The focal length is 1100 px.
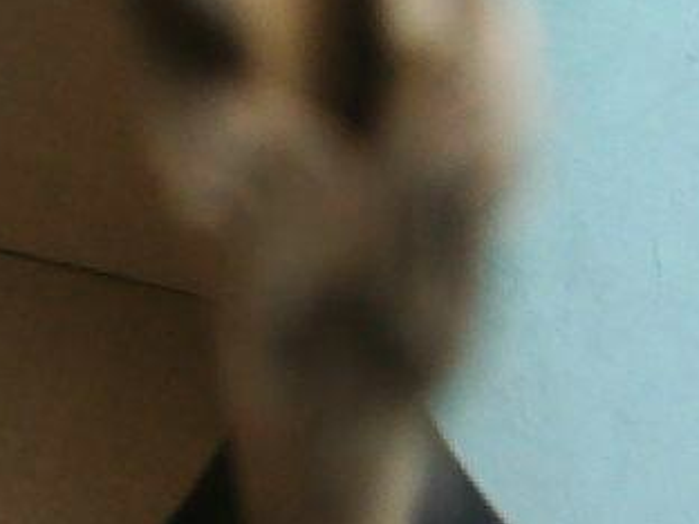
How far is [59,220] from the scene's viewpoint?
0.22 meters

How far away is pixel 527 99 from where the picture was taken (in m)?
0.26

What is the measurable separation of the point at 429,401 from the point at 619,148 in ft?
0.25

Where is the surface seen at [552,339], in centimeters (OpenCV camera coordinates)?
(4.3, 1.6, 24.1)

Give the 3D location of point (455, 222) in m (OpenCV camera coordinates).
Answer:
(0.023, -0.009, 0.243)

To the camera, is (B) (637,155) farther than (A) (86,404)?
Yes

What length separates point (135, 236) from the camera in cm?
21.6

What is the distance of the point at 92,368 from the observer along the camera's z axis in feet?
0.69

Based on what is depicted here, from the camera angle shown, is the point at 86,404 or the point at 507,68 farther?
the point at 507,68

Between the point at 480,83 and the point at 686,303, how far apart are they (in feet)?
0.22

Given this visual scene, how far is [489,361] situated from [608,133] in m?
0.06

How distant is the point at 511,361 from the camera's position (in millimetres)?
239

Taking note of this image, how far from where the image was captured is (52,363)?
212mm

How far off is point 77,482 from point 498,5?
0.15m

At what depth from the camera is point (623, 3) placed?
27.2 cm

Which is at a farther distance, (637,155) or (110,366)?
(637,155)

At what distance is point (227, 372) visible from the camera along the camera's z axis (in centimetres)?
21.3

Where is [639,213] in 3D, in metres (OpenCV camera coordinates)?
(0.065, -0.011, 0.252)

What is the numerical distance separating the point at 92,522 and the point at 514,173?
0.12 meters

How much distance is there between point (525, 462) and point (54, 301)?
10.0 centimetres

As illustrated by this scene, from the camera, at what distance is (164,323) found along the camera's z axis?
8.51 inches
